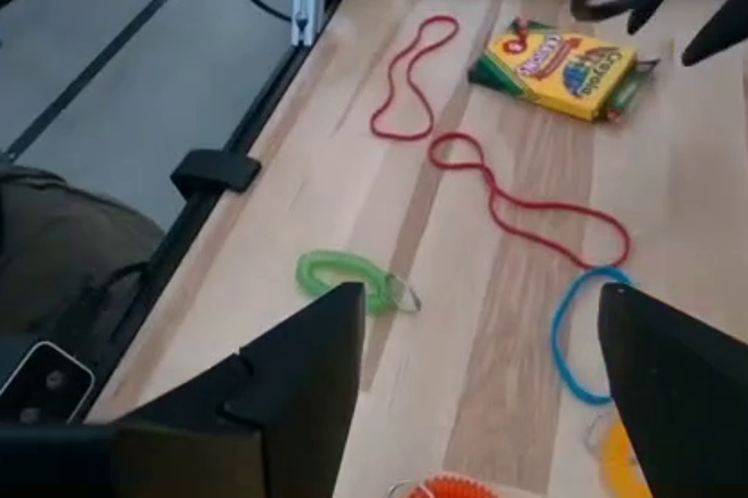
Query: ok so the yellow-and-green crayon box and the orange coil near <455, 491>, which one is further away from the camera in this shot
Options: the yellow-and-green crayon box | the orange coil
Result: the yellow-and-green crayon box
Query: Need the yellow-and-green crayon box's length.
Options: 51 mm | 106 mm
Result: 106 mm
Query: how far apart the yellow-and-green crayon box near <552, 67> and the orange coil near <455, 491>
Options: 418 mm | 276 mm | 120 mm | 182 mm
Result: 276 mm
